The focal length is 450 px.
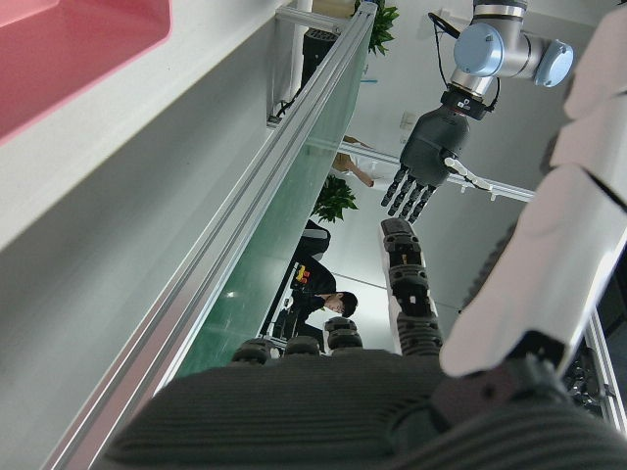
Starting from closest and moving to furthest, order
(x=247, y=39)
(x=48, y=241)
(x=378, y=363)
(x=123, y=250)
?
(x=378, y=363) < (x=48, y=241) < (x=123, y=250) < (x=247, y=39)

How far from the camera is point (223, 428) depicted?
3.24 inches

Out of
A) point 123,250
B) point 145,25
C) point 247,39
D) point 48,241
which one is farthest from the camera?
point 247,39

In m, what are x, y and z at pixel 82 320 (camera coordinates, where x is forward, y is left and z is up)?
(0.630, 0.322, -0.114)

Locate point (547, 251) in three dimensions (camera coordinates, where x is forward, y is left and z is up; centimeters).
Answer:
(8.4, -4.3, -0.2)

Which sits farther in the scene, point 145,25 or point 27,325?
point 27,325

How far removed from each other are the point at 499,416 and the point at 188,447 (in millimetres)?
52

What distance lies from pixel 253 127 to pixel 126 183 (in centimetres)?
56.1

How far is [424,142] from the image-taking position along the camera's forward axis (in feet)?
2.431

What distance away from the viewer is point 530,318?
8.1 cm

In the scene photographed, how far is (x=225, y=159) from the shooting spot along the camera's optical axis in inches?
40.51

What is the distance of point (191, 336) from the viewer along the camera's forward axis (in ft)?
1.340

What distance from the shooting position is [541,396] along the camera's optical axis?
0.071 m

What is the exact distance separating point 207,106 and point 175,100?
141mm

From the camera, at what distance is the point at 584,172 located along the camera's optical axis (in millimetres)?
86

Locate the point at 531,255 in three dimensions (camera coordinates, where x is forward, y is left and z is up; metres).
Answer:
(0.085, -0.041, -0.003)

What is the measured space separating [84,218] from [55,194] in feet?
0.274

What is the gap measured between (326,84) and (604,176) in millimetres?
764

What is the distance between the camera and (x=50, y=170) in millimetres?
475

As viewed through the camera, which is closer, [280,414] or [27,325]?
[280,414]

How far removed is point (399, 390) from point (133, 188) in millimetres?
652

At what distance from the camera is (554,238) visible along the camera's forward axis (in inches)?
3.30

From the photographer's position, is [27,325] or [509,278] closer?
[509,278]
